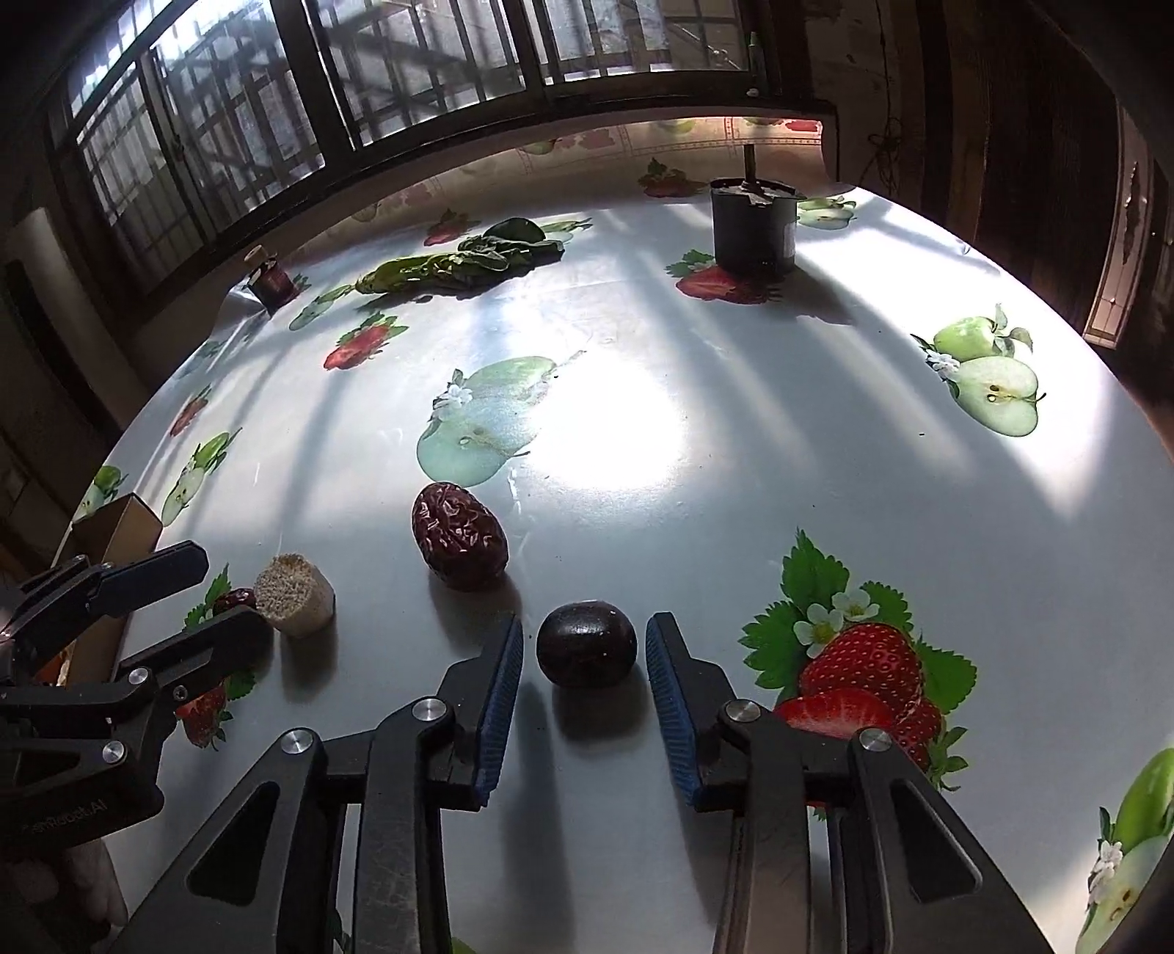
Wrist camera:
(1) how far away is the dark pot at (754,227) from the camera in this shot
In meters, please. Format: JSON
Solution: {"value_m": 0.225}
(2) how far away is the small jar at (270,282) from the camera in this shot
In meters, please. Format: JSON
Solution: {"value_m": 0.471}
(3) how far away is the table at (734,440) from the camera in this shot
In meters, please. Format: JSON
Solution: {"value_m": 0.169}
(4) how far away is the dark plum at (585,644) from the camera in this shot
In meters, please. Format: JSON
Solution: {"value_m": 0.112}
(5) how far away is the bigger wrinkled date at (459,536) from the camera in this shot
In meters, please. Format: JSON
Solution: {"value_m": 0.137}
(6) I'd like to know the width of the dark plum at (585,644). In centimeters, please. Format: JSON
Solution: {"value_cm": 2.7}
